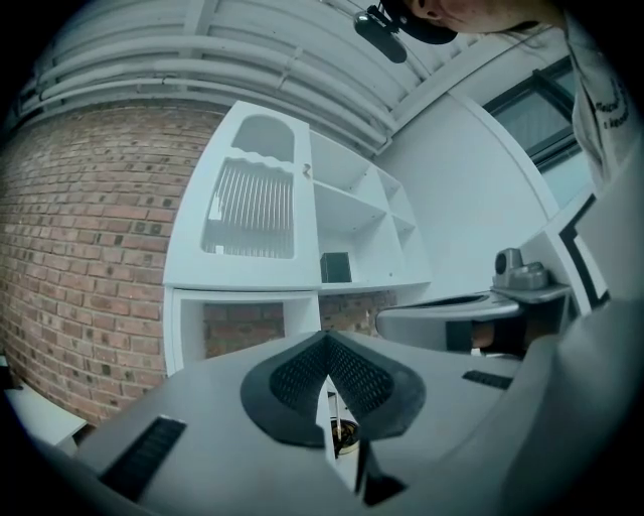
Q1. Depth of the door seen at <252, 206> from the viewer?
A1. Roughly 12.0 in.

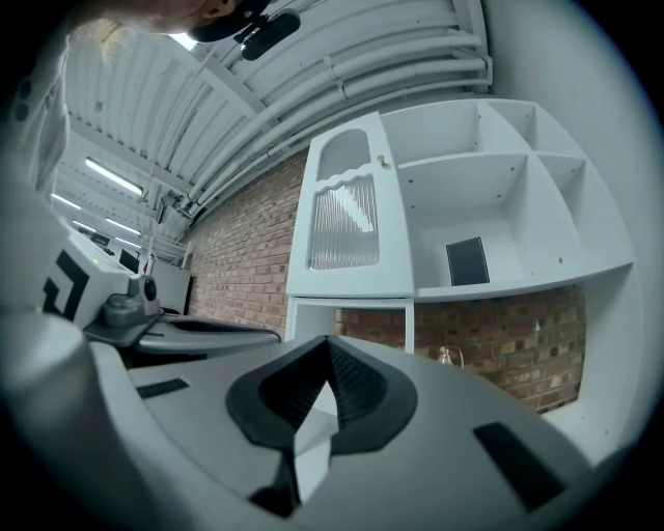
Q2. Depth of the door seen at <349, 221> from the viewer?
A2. Roughly 14.5 in.

